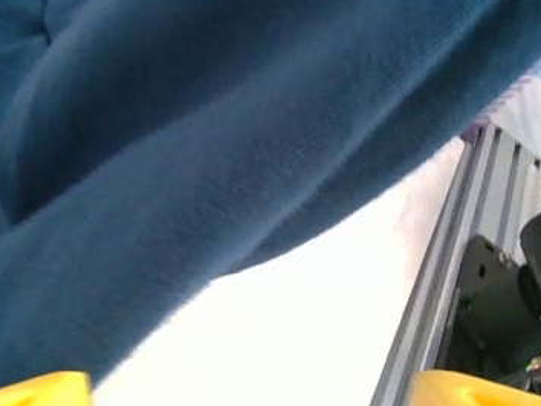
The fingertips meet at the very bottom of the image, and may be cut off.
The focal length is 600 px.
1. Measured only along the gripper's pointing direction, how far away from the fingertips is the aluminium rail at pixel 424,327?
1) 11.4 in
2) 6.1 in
1)
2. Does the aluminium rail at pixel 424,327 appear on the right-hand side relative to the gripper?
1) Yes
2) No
1)
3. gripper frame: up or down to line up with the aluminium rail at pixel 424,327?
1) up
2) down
2)
